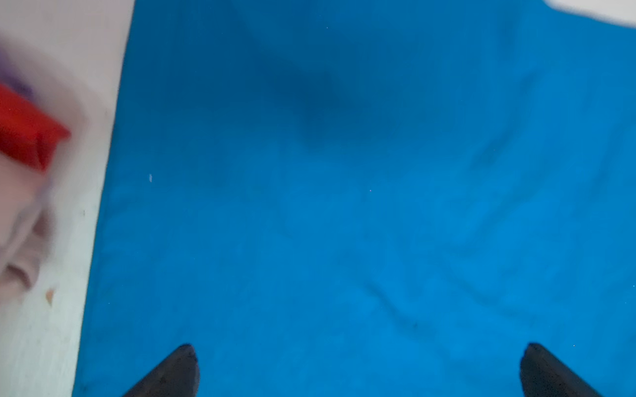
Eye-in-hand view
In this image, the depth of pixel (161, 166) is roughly 7.3in.
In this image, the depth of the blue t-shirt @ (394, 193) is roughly 7.8in.
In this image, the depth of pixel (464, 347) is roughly 8.4in.
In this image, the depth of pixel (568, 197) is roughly 8.4in.
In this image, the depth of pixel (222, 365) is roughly 7.8in.
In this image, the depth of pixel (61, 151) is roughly 7.1in.
